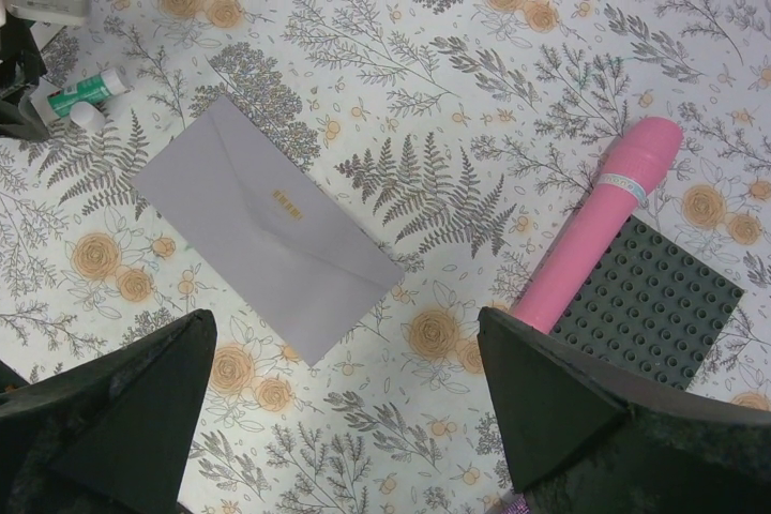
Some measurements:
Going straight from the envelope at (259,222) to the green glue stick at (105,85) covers 6.7 inches.
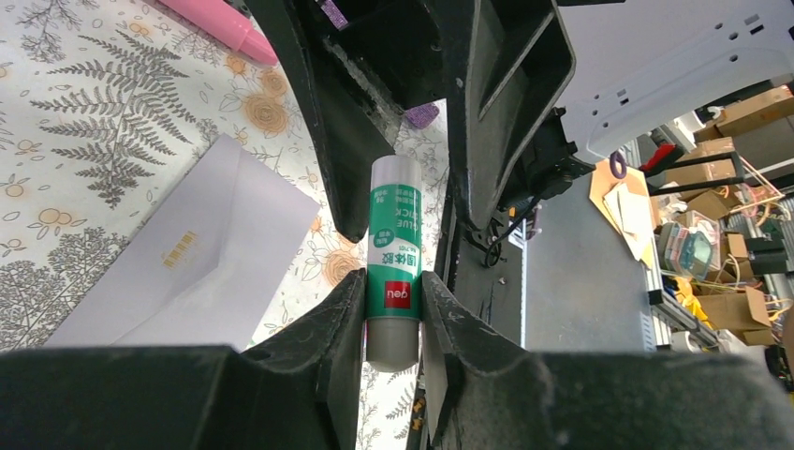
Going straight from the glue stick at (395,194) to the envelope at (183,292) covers 9.0 inches.
